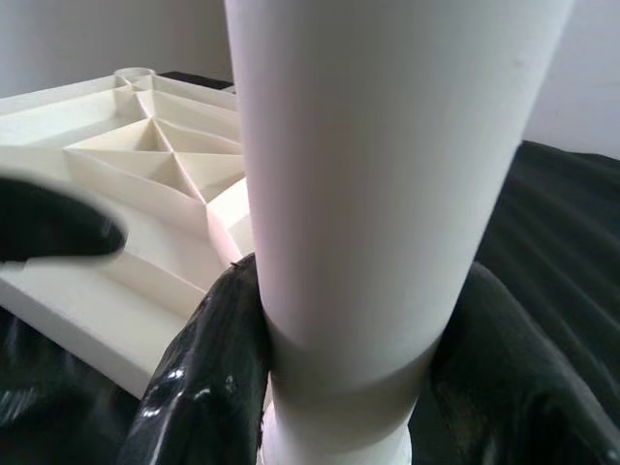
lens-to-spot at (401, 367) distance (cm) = 6.5
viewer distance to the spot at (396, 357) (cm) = 6.3
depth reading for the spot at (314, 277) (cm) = 5.5
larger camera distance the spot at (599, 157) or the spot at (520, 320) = spot at (599, 157)
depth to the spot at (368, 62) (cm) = 4.5
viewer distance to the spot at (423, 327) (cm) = 6.1
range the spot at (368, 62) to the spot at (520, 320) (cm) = 4.7
